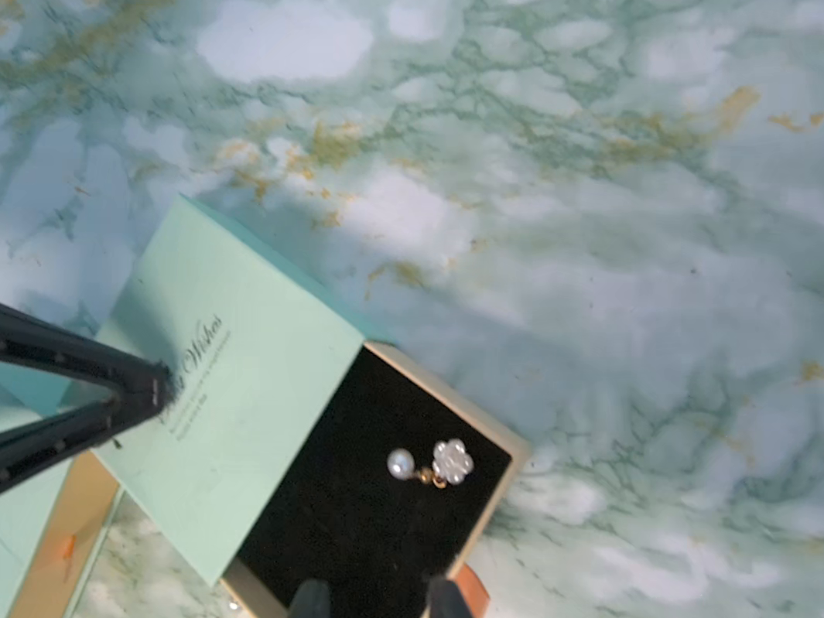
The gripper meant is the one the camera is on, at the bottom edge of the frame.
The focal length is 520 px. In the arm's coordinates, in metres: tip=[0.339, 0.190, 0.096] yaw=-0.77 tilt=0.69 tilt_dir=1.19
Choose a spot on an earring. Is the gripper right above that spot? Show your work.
Earring: at (450, 469)
Going straight down, the gripper lands at: (365, 612)
Error right in the image ≈ 0.007 m
Error up in the image ≈ 0.020 m
Image right, in the arm's axes = (cos(yaw), sin(yaw)) = (cos(-0.77), sin(-0.77)) = (0.718, -0.696)
Image up, in the arm's axes = (-sin(yaw), cos(yaw)) = (0.696, 0.718)
Move = error right × image right + error up × image up = 0.007 × (0.718, -0.696) + 0.020 × (0.696, 0.718) = (0.019, 0.009) m
New position = tip + move = (0.339, 0.190) + (0.019, 0.009) = (0.358, 0.199) m
Length of the move = √(0.019² + 0.009²) = 0.021 m
Lined up (within 0.02 m)? 0.021 ≥ 0.02, so no
